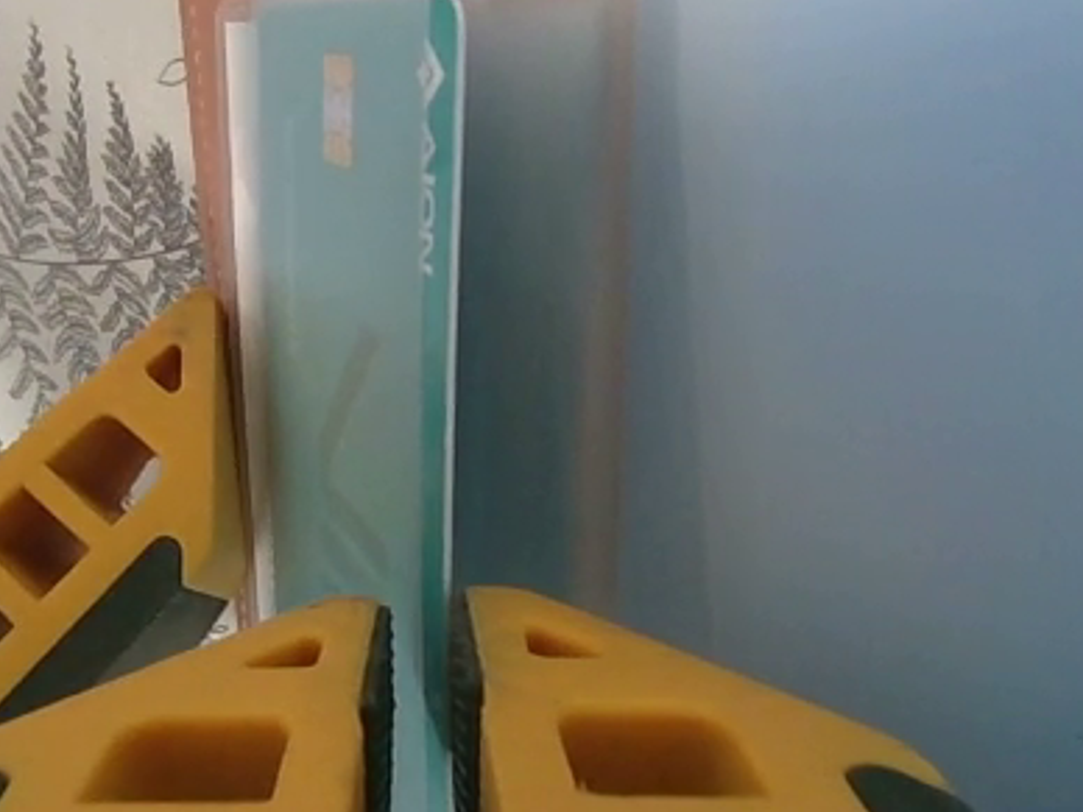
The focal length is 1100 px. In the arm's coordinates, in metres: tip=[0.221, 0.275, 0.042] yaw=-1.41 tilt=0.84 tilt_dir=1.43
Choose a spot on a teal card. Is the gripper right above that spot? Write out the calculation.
Teal card: at (358, 305)
Spot straight below the gripper: (612, 541)
Offset right in the image ≈ -0.023 m
Offset up in the image ≈ 0.023 m
Image right, in the arm's axes = (cos(yaw), sin(yaw)) = (cos(-1.41), sin(-1.41)) = (0.160, -0.987)
Image up, in the arm's axes = (-sin(yaw), cos(yaw)) = (0.987, 0.160)
Move = offset right × image right + offset up × image up = -0.023 × (0.160, -0.987) + 0.023 × (0.987, 0.160) = (0.019, 0.026) m
Goal = tip + move = (0.221, 0.275) + (0.019, 0.026) = (0.240, 0.301) m
Length of the move = √(0.019² + 0.026²) = 0.032 m
Lined up (within 0.02 m)? 0.032 ≥ 0.02, so no
